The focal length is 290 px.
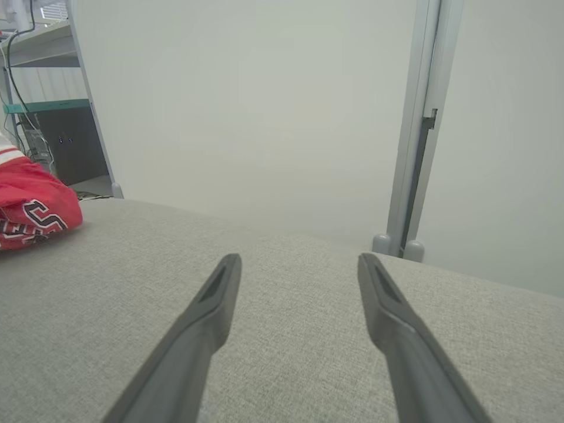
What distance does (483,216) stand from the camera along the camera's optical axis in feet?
1.738

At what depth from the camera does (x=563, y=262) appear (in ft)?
1.572

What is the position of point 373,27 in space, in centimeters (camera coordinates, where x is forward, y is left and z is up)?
(53.3, -16.4, 32.8)

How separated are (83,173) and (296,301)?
2239 millimetres

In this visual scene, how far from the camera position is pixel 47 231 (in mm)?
320

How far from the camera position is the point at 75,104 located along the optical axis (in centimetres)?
190.0

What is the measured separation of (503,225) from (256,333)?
53.6 centimetres

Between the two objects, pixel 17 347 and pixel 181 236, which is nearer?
pixel 17 347

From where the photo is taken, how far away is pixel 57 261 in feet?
1.018

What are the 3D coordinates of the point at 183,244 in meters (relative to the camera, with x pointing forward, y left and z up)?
(0.342, 0.116, -0.039)

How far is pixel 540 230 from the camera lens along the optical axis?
48.5 cm

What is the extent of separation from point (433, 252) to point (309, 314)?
19.22 inches

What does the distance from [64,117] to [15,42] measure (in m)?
0.724

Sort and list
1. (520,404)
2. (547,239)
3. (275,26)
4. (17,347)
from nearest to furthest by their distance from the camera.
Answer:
(520,404) < (17,347) < (547,239) < (275,26)

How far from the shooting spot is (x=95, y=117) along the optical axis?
0.995 m

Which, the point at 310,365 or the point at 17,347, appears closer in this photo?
the point at 310,365

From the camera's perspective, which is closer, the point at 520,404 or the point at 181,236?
the point at 520,404

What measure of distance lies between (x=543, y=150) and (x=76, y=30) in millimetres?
1225

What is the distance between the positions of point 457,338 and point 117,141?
3.553ft

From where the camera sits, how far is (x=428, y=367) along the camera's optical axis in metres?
0.059

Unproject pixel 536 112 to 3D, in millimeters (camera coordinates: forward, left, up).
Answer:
(444, -402, 158)

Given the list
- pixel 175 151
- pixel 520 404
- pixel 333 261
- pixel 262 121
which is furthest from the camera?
pixel 175 151

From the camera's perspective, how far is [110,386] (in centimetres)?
16.5
